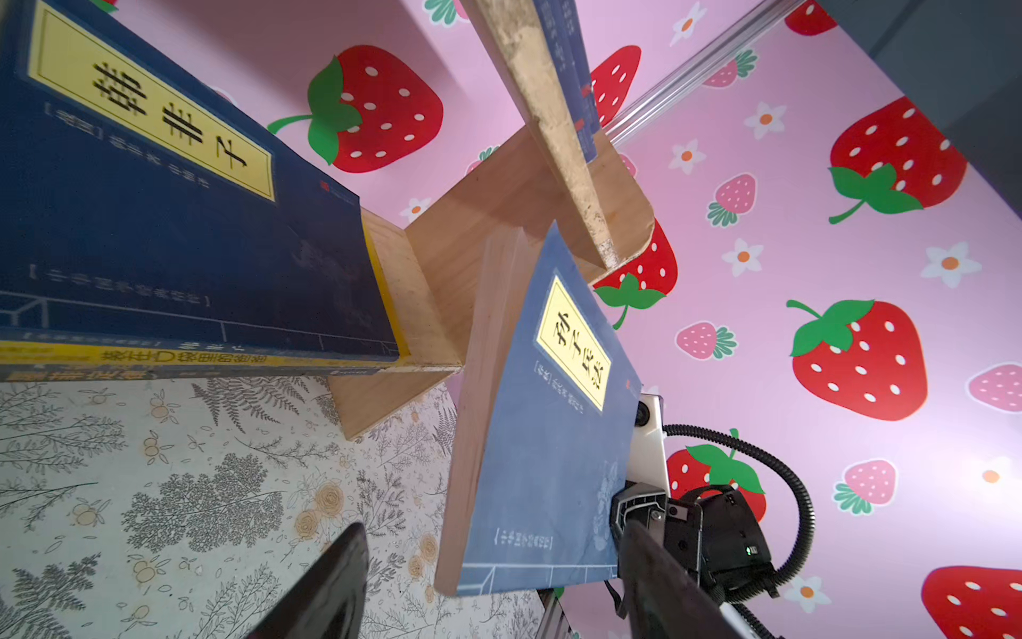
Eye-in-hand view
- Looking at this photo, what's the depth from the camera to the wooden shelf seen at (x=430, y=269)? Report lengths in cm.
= 47.6
